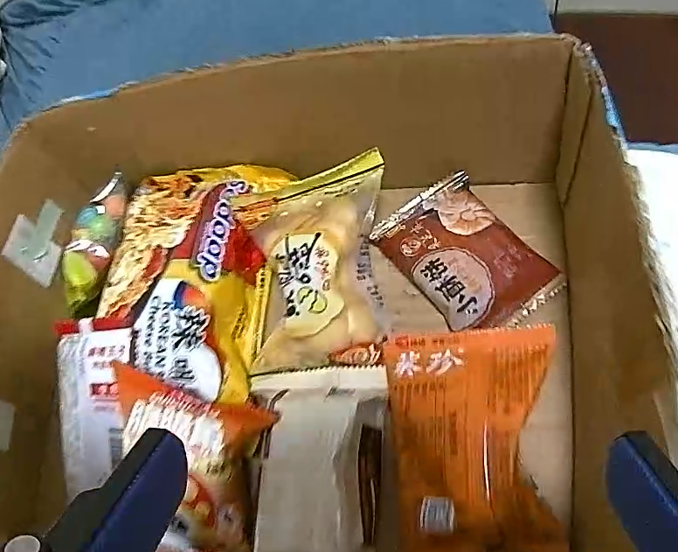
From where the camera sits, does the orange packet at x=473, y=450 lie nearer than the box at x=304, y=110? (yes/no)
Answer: Yes.
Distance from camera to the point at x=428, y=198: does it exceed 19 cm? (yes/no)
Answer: Yes.
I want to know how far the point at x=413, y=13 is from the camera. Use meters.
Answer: Looks like 0.923 m.
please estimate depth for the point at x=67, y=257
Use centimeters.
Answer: Roughly 30.1 cm.
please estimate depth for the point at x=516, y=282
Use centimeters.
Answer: It's roughly 26.3 cm from the lens.
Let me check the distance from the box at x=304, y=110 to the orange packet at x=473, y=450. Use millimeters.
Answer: Close to 185 mm.
